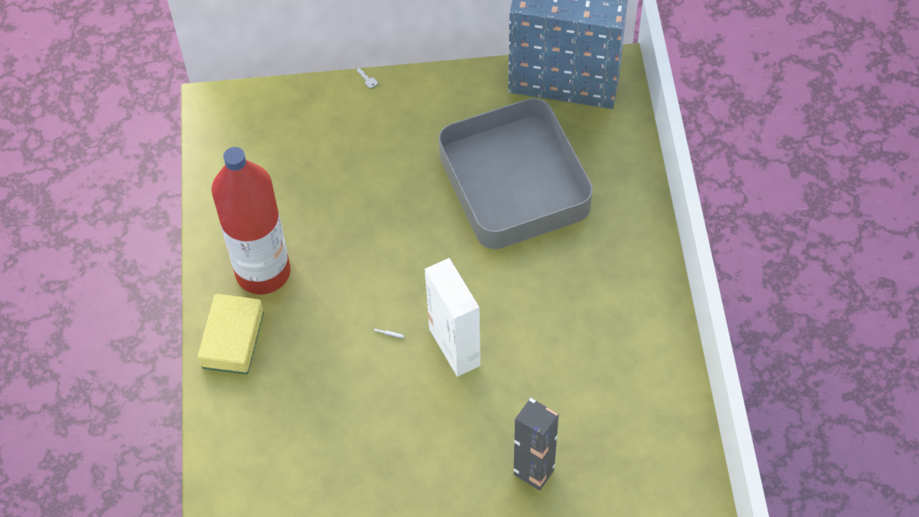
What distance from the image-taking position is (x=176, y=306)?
3265mm

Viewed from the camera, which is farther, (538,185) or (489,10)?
(489,10)

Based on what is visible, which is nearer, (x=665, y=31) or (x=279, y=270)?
(x=279, y=270)

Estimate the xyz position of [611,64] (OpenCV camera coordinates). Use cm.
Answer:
(24.5, -31.2, 245.2)

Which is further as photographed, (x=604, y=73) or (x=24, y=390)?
(x=24, y=390)

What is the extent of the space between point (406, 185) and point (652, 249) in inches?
16.22

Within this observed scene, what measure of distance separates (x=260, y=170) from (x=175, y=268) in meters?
1.188

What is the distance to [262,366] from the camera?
230.6cm

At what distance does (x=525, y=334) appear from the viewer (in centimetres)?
232.6

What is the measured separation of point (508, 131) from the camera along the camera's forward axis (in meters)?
2.526

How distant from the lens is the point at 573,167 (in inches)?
97.28

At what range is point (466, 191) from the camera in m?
2.464

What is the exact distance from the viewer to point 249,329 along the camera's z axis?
229.8 centimetres

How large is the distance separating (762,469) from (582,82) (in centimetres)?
97.6

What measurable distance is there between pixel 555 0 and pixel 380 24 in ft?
1.368

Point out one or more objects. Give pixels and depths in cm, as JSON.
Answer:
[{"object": "sponge", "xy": [230, 334], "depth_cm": 229.4}, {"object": "box", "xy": [566, 49], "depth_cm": 244.4}]

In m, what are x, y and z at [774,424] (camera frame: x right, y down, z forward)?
(0.640, 0.337, 3.091)

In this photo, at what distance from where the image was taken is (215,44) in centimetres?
270.7
